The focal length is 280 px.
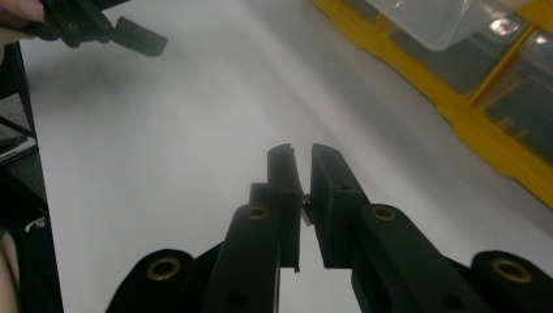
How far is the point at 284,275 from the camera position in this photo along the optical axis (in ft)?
0.712

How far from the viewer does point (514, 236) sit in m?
0.218

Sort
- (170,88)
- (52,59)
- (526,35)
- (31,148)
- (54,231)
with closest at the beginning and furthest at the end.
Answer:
(526,35) → (54,231) → (170,88) → (52,59) → (31,148)

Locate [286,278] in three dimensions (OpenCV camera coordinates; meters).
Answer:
(0.008, 0.094, 0.216)

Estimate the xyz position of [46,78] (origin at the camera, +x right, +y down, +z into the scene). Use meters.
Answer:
(-0.279, -0.094, 0.342)

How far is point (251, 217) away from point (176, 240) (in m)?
0.191

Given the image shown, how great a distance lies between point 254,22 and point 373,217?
0.349m

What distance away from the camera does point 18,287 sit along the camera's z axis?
0.991 feet

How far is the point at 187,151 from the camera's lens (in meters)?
0.279

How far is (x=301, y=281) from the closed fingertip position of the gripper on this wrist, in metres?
0.136

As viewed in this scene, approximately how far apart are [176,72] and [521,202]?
14.10 inches

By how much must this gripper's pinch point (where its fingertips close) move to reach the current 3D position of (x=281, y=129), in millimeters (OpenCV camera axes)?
(-4, -33, 171)

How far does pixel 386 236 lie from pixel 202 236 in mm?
200

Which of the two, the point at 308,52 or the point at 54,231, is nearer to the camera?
the point at 54,231

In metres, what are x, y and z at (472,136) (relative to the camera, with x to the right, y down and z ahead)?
(0.171, -0.017, 0.244)

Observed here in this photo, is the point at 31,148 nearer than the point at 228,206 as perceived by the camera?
No

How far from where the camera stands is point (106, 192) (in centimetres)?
26.5

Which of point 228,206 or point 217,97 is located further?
point 217,97

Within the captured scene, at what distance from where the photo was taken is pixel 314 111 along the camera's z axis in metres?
0.291

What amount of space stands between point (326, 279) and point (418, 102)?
19.4cm

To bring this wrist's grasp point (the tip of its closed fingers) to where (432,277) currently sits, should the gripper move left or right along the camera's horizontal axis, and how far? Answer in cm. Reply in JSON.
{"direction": "right", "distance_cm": 2.0}

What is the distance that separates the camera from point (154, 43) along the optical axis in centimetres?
24.2

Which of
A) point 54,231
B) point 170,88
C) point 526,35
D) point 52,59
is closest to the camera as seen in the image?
point 526,35

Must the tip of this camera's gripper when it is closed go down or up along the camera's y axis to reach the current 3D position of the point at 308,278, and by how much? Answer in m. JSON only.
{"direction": "down", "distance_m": 0.087}

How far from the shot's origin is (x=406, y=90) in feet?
0.958

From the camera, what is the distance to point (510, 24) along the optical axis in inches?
7.27

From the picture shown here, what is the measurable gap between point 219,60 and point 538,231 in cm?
34.0
